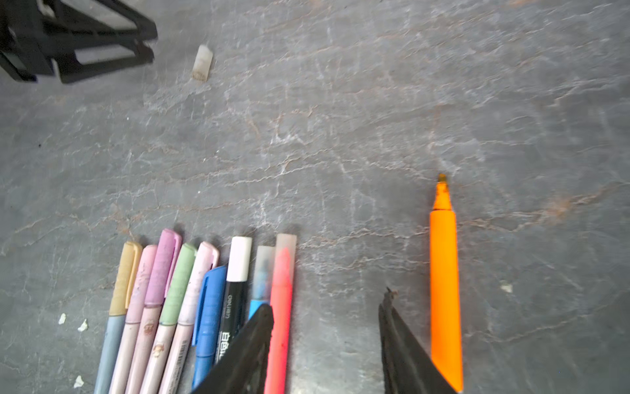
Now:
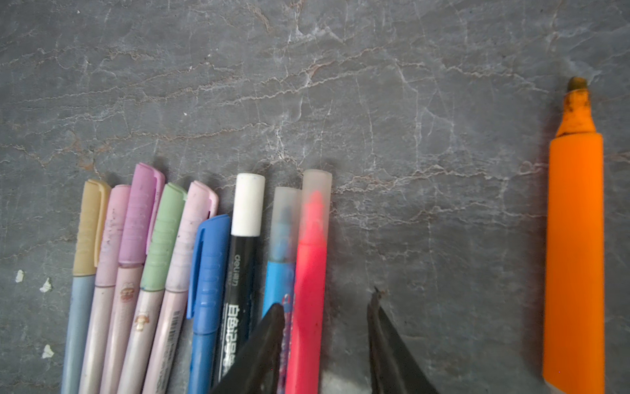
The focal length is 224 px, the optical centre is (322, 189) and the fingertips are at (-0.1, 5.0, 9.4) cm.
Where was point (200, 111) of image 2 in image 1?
[209, 190]
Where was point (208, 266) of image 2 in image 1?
[209, 304]
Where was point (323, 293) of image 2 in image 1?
[289, 322]
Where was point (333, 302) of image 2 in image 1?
[297, 329]
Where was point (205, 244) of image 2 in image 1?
[208, 288]
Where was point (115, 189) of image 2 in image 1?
[146, 248]
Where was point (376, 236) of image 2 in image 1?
[326, 279]
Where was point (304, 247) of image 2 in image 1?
[276, 288]
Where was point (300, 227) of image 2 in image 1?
[274, 274]
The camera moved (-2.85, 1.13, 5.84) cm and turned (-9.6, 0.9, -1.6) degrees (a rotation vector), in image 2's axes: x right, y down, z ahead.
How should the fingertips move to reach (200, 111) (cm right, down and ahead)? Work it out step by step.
In image 1: (209, 190)
Lens distortion: small, but non-square pixels can throw off triangulation
Depth ≈ 14.9 cm
Right of the camera ≈ -8.2 cm
Down from the camera ≈ -4.9 cm
From the fingertips = (right, down, depth) − fingertips = (-8.2, -4.9, 14.9) − (-0.1, 5.0, 9.4) = (-8.1, -9.9, 5.5) cm
If I closed now, would that point be between the fingertips? no
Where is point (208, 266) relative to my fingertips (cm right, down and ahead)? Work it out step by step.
In image 1: (209, 304)
Lens distortion: small
Corrected for the turn = (209, 304) rotated by (9.6, -0.9, 1.6) degrees = (210, 258)
Shift in y = 258 − 266 = -8 px, too small to triangulate
Depth ≈ 12.0 cm
Right of the camera ≈ -6.2 cm
Down from the camera ≈ 3.9 cm
From the fingertips = (right, down, depth) − fingertips = (-6.2, 3.9, 12.0) − (-0.1, 5.0, 9.4) = (-6.1, -1.1, 2.6) cm
If I closed now, would that point be between the fingertips? no
